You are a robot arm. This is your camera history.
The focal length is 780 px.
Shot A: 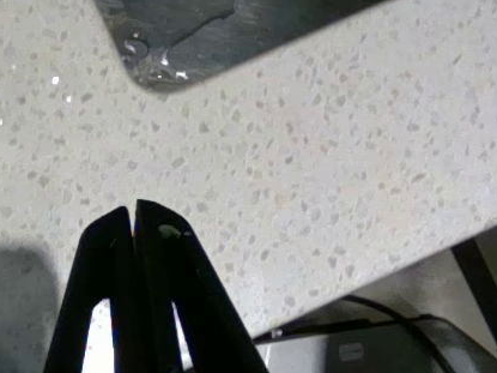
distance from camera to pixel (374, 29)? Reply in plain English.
Looks like 341 mm.
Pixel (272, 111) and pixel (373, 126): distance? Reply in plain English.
About 41 mm apart.
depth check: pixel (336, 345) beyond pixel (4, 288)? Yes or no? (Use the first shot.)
yes
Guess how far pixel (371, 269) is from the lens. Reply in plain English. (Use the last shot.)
Pixel (371, 269) sits about 322 mm away.
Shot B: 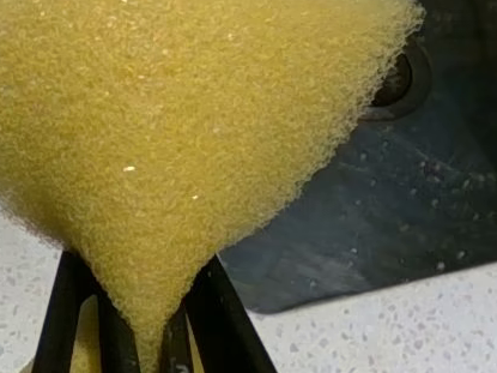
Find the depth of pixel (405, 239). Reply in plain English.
I'd estimate 682 mm.
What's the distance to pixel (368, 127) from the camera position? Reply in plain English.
I'd estimate 743 mm.
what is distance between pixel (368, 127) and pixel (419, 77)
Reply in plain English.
Approximately 77 mm.
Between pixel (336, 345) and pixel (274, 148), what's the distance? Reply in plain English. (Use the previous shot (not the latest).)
It comes to 726 mm.
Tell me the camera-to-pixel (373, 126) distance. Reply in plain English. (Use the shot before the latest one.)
That's 333 mm.
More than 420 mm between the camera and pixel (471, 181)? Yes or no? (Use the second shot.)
yes
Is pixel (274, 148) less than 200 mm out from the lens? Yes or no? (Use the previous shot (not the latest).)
no
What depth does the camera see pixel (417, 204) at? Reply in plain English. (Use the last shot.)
It's about 703 mm away.
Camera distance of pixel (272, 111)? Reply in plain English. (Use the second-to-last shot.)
That's 324 mm.
